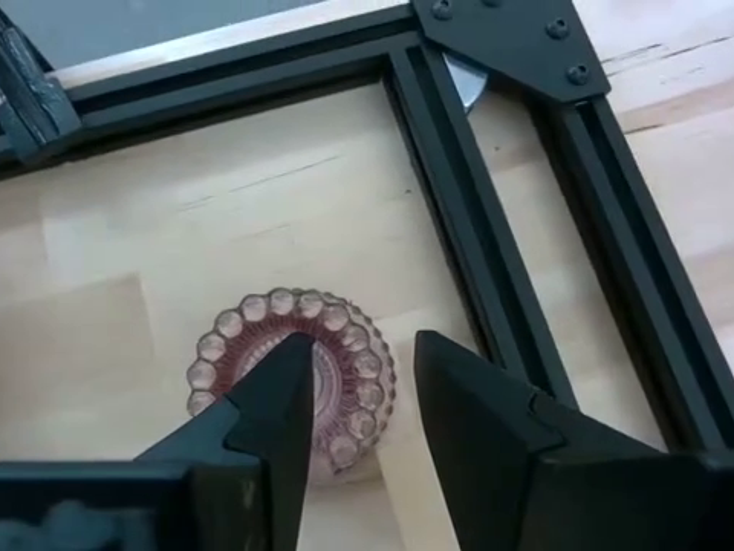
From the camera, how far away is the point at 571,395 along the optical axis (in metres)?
0.211

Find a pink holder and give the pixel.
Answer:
(338, 354)

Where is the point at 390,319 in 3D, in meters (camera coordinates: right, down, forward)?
(0.010, 0.020, 0.229)

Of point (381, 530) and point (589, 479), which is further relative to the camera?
point (381, 530)

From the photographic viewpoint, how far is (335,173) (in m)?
0.237

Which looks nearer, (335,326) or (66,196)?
(335,326)

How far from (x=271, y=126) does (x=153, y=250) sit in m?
0.082

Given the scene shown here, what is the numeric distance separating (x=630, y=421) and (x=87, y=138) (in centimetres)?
27.4

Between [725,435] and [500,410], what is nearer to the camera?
[500,410]

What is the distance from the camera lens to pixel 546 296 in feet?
0.777

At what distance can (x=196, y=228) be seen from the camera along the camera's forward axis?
0.730 ft

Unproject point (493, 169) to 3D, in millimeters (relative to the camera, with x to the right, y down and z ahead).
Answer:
(60, -51, 247)

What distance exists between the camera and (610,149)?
24.1cm

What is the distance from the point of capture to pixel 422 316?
233mm

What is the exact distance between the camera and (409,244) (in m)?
0.239

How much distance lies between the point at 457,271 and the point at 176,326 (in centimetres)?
13.0

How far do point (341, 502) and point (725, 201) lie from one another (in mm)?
232

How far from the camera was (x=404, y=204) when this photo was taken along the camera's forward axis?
24.3 cm
